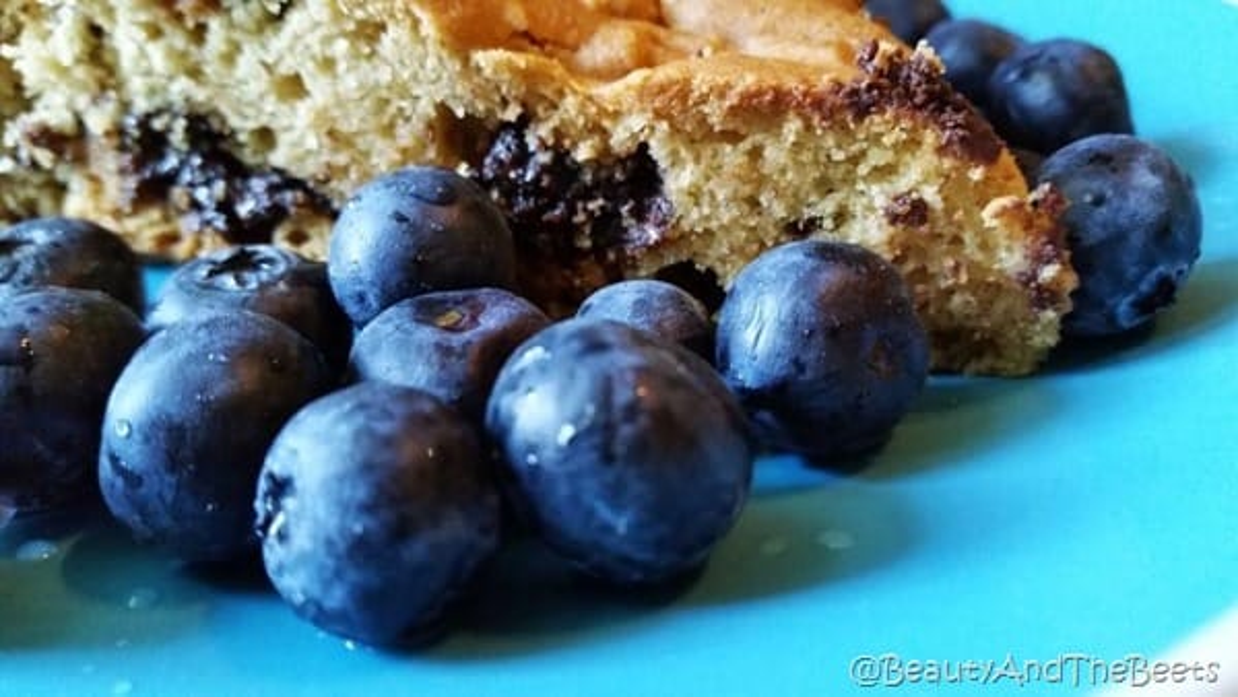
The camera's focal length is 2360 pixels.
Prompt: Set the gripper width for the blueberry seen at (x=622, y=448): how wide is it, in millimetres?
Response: 16mm.

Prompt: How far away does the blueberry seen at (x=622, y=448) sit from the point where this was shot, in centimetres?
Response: 13.4cm.

